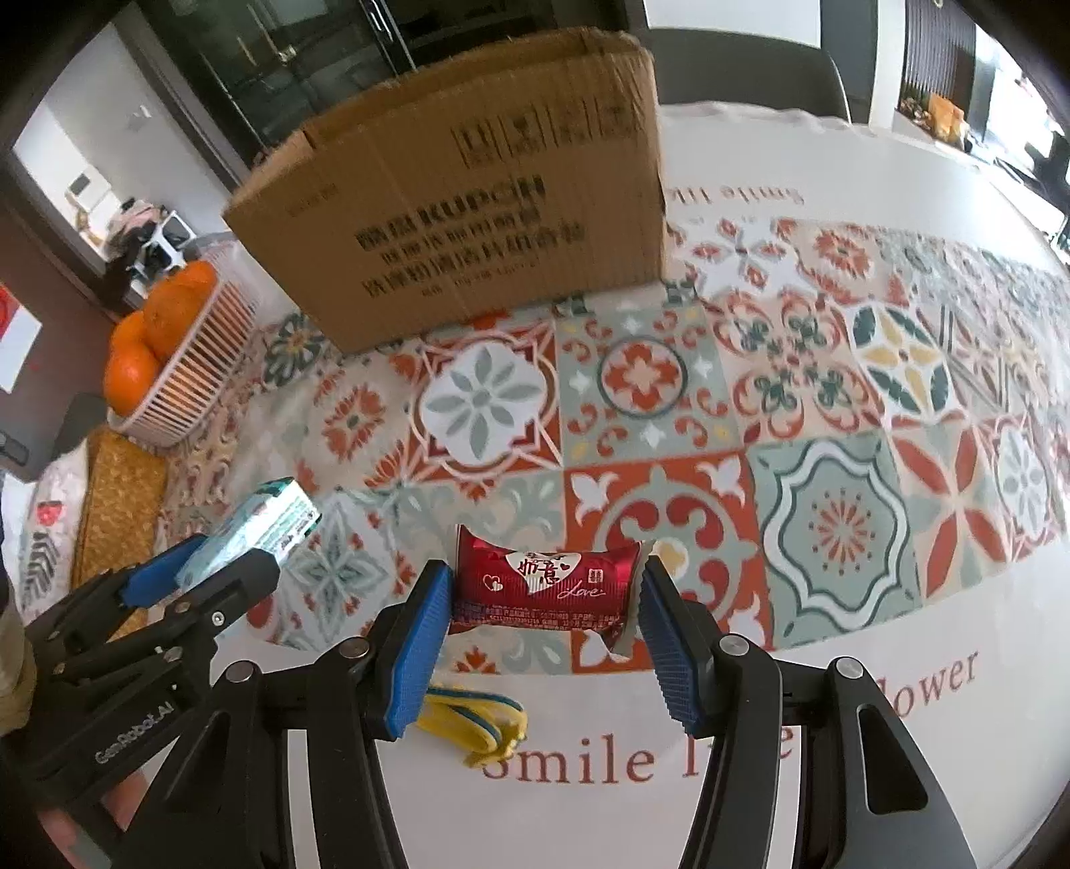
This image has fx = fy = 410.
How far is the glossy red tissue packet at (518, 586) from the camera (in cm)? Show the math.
Physical size ≈ 5.1 cm
Opposite edges: (455, 580), (634, 597)
Apparent size = √((634 − 455)² + (597 − 580)²) = 180 px
Distance = focal length × physical size / apparent size = 410 × 5.1 / 180 = 11.6 cm
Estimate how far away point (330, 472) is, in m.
0.242
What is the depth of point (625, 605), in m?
0.108
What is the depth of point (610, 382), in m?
0.220
